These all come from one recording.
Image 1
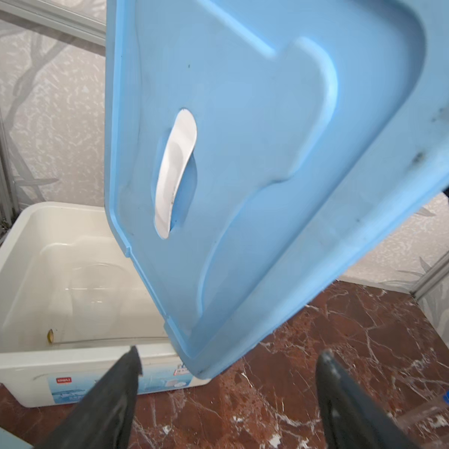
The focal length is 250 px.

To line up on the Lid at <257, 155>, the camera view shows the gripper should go up.
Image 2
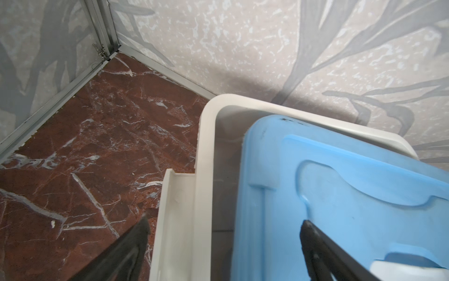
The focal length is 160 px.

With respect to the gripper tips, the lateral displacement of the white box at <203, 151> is 0.014 m to the left.
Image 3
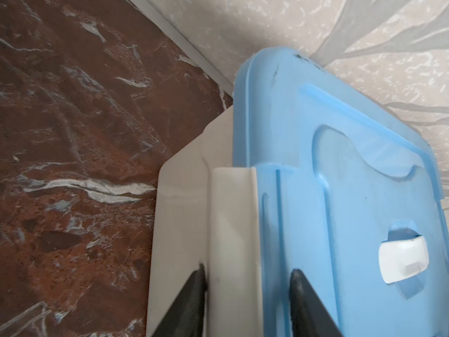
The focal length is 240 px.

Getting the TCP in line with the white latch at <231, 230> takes 0.005 m to the left and 0.020 m up.
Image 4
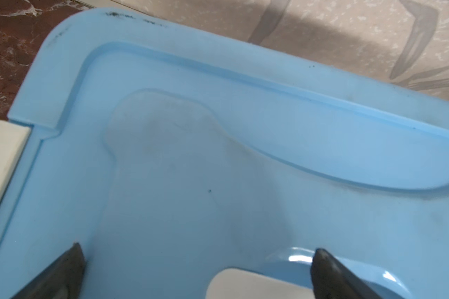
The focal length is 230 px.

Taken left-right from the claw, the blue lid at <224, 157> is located 0.016 m to the right.
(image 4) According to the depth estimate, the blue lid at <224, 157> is 0.121 m from the camera.
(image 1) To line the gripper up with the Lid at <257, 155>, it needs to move 0.015 m to the right.
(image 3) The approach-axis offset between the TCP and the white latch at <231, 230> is 0.007 m.
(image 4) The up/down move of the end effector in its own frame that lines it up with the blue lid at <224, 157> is 0.022 m up.
